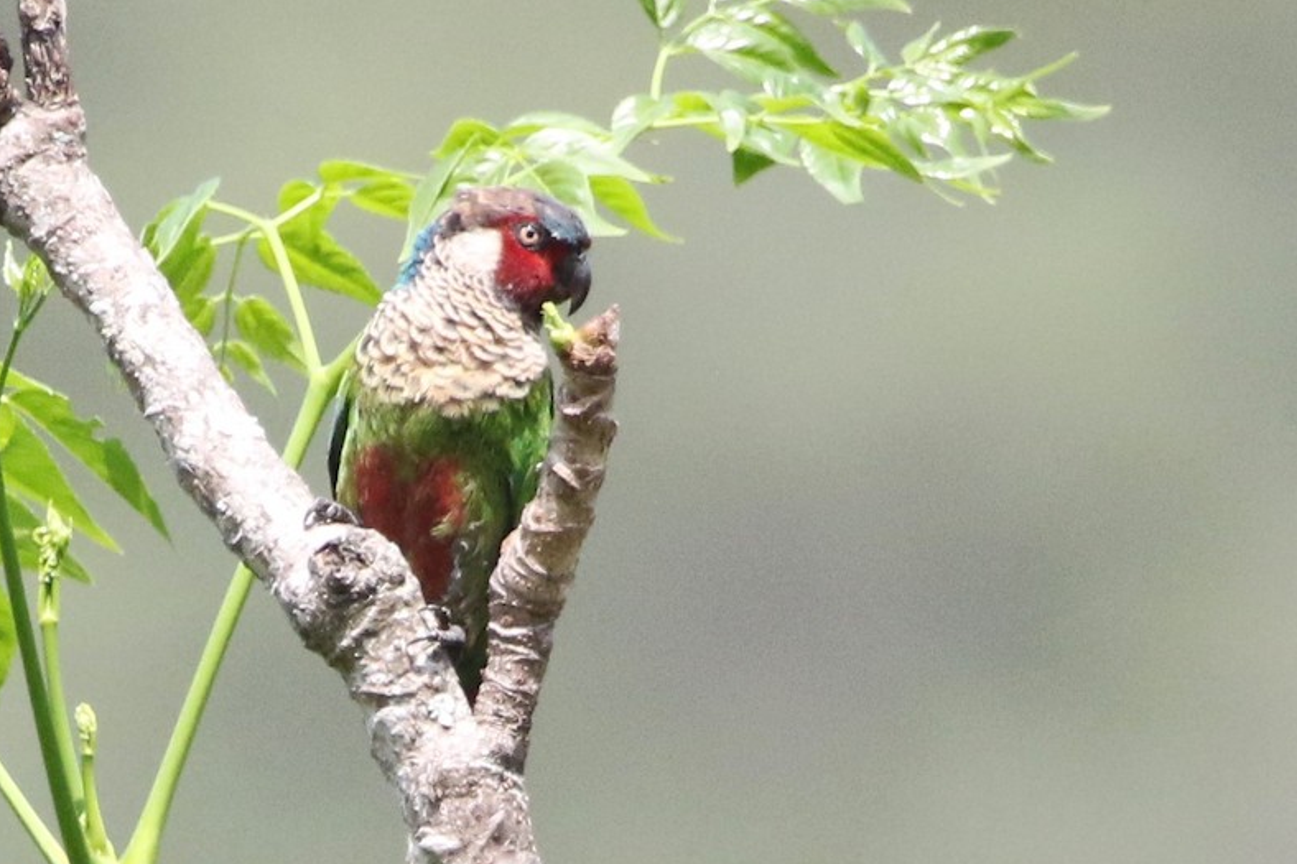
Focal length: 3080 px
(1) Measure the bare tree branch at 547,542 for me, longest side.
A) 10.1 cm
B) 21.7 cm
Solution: A
